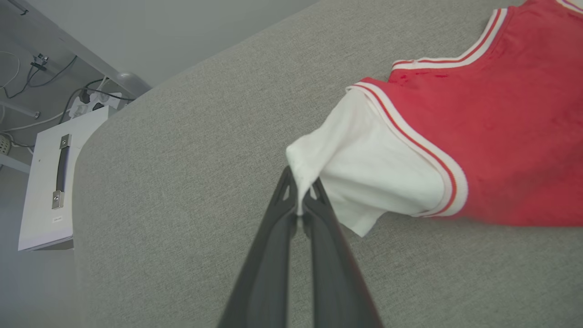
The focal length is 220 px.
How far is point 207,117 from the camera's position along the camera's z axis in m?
0.270

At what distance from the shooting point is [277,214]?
0.257 feet

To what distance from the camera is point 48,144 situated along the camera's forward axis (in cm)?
58.8

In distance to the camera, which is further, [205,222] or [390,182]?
[205,222]

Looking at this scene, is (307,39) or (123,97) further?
(123,97)

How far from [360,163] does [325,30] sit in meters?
0.229

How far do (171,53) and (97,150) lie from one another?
1.008ft

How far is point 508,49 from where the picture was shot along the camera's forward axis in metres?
0.218

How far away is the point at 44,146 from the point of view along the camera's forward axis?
1.930 feet

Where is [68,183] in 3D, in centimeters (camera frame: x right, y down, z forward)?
(-55.6, 6.8, 53.4)

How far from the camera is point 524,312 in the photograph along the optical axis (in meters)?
0.164

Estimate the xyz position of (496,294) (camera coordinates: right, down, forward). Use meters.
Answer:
(0.168, 0.113, 0.169)

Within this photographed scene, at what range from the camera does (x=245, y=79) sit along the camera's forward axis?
0.279 metres

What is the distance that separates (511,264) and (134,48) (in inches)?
26.68

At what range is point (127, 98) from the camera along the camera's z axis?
2.588ft

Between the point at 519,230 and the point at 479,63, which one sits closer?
the point at 519,230

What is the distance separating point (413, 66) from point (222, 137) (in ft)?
0.716

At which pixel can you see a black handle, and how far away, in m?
(62, 169), 0.548 m
